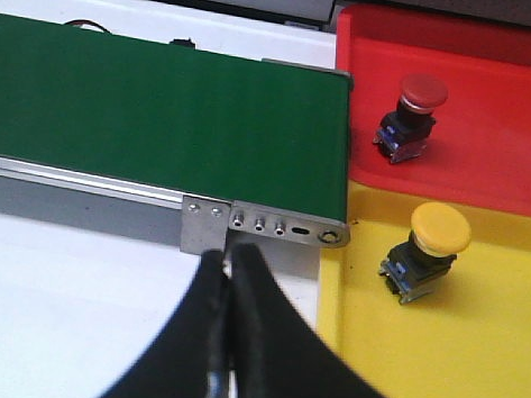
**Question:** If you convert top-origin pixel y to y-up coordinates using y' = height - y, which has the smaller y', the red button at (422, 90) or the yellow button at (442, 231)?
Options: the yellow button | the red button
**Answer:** the yellow button

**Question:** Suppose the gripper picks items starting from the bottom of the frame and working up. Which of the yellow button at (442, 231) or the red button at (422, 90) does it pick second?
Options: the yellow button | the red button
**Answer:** the red button

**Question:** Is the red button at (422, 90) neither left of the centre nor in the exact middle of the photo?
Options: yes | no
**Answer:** yes

